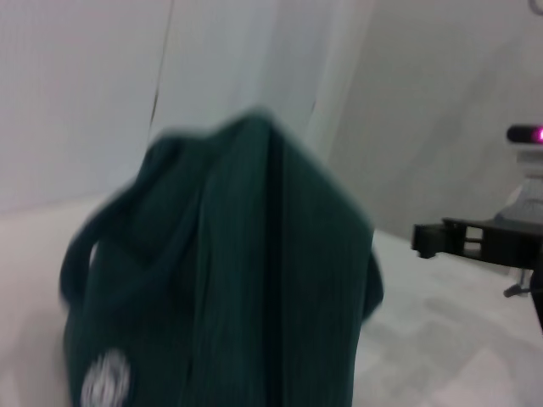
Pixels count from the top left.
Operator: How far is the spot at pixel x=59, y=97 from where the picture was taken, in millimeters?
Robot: 551 mm
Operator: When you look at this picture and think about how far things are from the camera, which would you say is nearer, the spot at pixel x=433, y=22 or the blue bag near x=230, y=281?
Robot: The blue bag near x=230, y=281
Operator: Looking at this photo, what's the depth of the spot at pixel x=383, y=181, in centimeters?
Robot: 158 cm
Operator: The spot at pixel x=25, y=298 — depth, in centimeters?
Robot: 42 cm
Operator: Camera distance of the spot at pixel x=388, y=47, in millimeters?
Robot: 1511 mm
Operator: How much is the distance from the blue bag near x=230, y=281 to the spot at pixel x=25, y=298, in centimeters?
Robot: 23 cm
